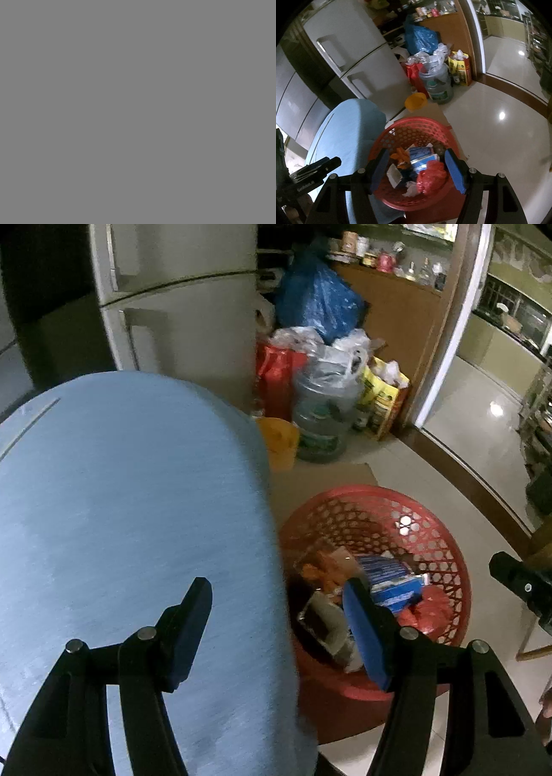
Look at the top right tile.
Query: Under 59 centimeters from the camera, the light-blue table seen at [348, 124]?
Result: Yes.
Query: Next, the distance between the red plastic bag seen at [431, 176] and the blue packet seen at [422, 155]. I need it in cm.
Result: My estimate is 7.4 centimeters.
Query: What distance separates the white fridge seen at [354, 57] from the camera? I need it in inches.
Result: I'd estimate 24.8 inches.
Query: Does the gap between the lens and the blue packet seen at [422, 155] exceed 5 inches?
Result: Yes.
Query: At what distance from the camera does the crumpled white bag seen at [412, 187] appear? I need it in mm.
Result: Estimated at 245 millimeters.
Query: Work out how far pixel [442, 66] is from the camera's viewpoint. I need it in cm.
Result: The depth is 79.3 centimeters.
